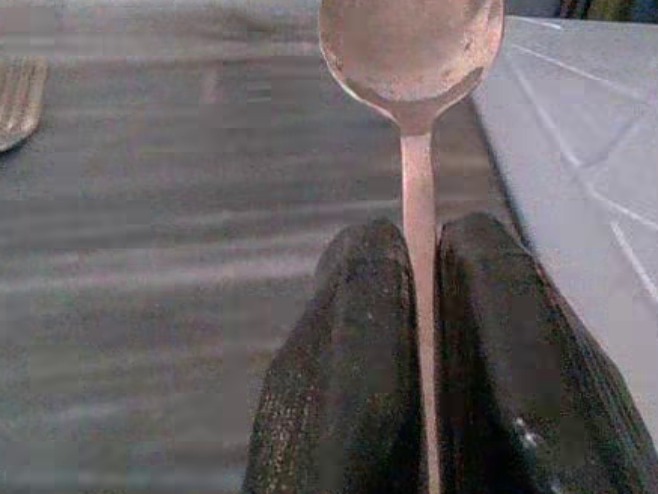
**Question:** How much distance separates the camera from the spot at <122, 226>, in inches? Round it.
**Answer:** Roughly 8 inches from the viewpoint.

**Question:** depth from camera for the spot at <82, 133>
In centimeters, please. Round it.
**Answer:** I'd estimate 26 centimeters.

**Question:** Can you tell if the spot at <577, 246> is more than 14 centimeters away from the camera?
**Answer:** Yes

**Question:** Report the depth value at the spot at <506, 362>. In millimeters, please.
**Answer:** Roughly 63 millimeters from the viewpoint.

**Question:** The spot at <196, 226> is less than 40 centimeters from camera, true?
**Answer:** Yes

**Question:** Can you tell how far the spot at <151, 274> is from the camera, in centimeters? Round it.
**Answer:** About 20 centimeters.

